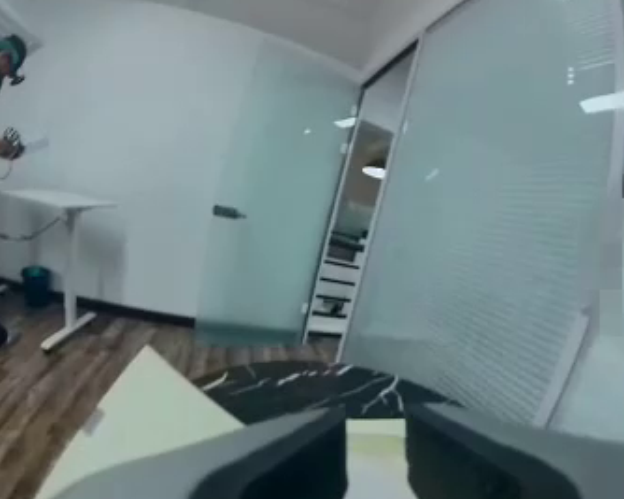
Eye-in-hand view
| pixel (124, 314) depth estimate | 196.0 cm. |
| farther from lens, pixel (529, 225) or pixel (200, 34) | Pixel (200, 34). |
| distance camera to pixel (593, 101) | 43.0 cm. |
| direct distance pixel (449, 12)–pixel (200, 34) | 168.4 cm. |
